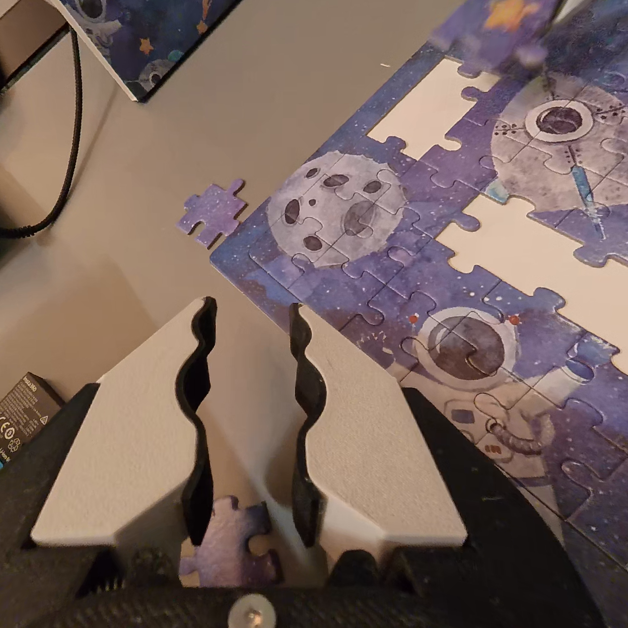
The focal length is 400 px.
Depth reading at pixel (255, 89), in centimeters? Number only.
23.7
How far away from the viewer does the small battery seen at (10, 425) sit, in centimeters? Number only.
16.3
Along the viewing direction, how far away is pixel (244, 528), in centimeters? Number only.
13.8
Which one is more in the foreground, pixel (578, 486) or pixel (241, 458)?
pixel (578, 486)
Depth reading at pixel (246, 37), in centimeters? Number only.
25.8
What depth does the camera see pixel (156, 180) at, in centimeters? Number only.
22.5
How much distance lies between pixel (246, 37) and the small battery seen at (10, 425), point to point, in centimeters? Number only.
25.8
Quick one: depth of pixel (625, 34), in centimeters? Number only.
19.5
